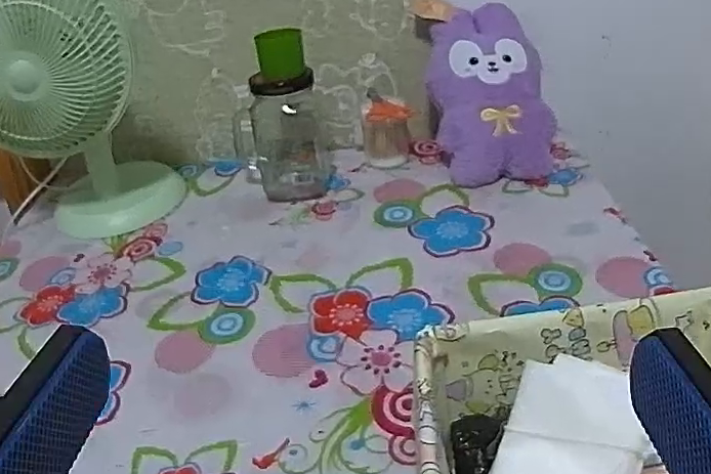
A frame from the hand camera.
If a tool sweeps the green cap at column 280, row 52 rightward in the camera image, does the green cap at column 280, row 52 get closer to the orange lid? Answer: yes
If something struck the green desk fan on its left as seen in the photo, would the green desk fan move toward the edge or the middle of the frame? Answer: the middle
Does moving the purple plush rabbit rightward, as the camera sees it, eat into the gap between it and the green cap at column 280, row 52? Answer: no
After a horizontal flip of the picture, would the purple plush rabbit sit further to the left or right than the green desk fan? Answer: left
